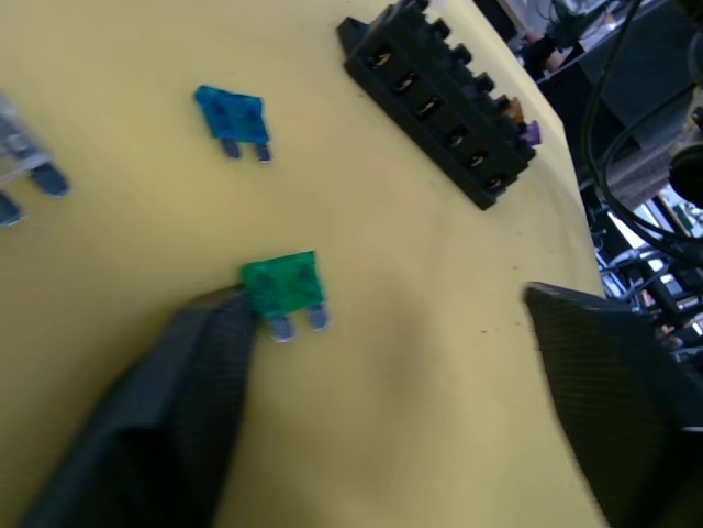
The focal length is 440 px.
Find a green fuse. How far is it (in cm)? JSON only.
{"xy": [283, 284], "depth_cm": 9.7}
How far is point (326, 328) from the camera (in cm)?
10.4
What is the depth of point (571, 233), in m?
0.320
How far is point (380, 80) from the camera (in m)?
0.184
